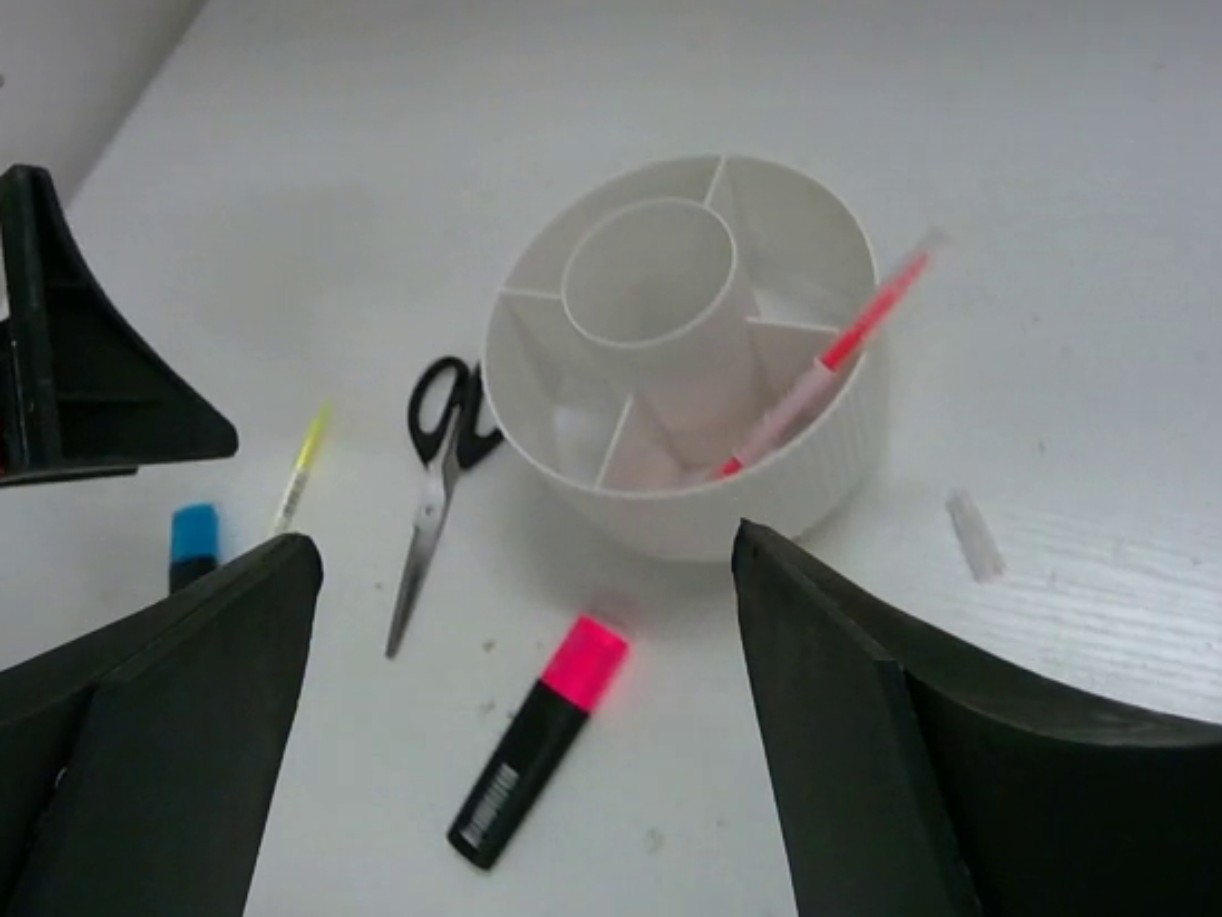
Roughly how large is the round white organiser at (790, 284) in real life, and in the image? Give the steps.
Real span ≈ 15.9 cm
Edges: (667, 161), (700, 559)
Span in the image = √((700 - 667)² + (559 - 161)²) = 399 px
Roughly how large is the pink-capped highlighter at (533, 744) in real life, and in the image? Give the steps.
Real span ≈ 10.4 cm
Edges: (464, 853), (608, 627)
Span in the image = √((608 - 464)² + (853 - 627)²) = 268 px
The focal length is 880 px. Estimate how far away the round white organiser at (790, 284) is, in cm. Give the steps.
Distance from the camera = focal length · real span / span in the image = 880 · 15.9 / 399 = 35.1 cm
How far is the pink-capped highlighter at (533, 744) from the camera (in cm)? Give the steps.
Distance from the camera = focal length · real span / span in the image = 880 · 10.4 / 268 = 34.1 cm
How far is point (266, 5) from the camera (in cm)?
74.1
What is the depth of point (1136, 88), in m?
0.39
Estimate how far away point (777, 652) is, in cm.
12.1
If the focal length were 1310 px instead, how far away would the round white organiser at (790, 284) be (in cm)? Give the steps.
Distance from the camera = focal length · real span / span in the image = 1310 · 15.9 / 399 = 52.2 cm
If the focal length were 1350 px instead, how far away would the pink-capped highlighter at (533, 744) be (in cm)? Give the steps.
Distance from the camera = focal length · real span / span in the image = 1350 · 10.4 / 268 = 52.4 cm
